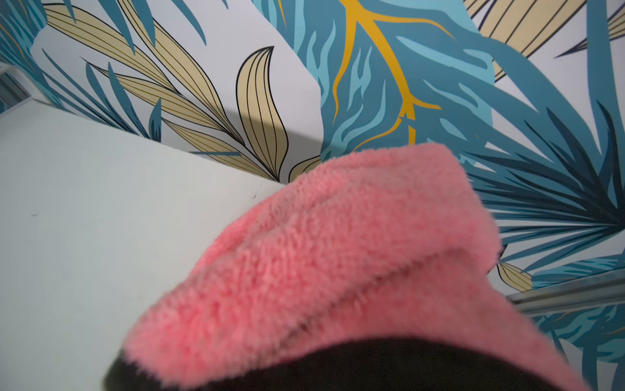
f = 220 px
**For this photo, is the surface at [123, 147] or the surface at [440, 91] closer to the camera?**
the surface at [123, 147]

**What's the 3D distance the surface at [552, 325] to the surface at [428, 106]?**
about 538 millimetres

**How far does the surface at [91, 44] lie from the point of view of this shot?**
about 336 millimetres

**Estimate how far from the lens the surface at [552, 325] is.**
about 453 millimetres

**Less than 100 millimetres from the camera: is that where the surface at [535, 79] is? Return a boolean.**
false

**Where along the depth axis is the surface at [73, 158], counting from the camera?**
about 140 millimetres

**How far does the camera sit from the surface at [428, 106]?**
about 266 millimetres

